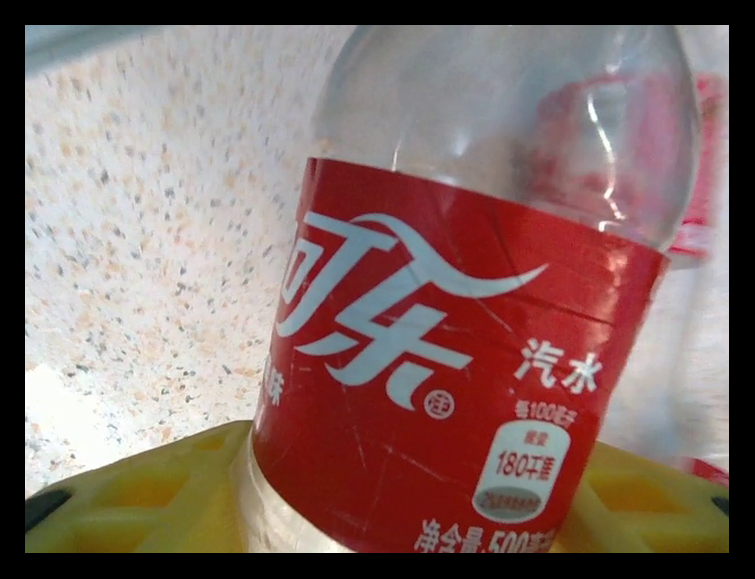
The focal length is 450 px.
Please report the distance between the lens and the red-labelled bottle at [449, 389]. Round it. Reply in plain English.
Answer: Looks like 6 centimeters.
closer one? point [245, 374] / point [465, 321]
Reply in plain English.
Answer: Closer: point [465, 321]
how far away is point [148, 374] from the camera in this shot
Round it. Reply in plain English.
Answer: Roughly 17 centimeters from the viewpoint.
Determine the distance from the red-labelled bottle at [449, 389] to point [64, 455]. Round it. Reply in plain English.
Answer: Somewhere around 17 centimeters.
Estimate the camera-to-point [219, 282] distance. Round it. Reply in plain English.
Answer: 18 centimeters from the camera.
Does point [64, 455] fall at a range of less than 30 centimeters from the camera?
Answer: Yes.
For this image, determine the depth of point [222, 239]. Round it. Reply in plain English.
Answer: It's roughly 18 centimeters from the lens.
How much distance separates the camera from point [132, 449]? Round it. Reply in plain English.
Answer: It's roughly 17 centimeters from the lens.
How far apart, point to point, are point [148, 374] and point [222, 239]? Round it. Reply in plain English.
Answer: approx 6 centimeters
